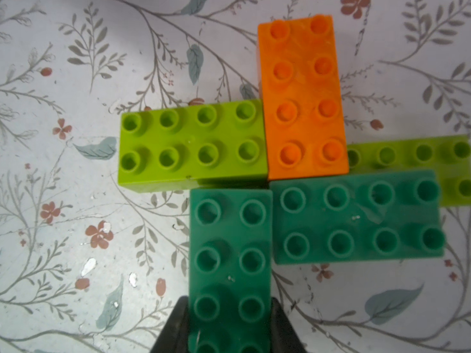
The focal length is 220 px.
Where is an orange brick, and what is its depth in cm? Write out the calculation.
Pixel: (300, 80)
Endpoints: (295, 19), (309, 177)
Size in pixels = √((309 - 295)² + (177 - 19)²) = 159 px
Real size ≈ 6.5 cm
Distance from the camera = focal length · real size / size in pixels = 220 · 6.5 / 159 = 9.0 cm
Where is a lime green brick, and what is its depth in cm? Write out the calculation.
Pixel: (197, 146)
Endpoints: (119, 154), (264, 142)
Size in pixels = √((264 - 119)² + (154 - 142)²) = 145 px
Real size ≈ 6.9 cm
Distance from the camera = focal length · real size / size in pixels = 220 · 6.9 / 145 = 10.5 cm
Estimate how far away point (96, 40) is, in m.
0.141
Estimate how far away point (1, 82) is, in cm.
14.4
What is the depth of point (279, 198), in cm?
8.8
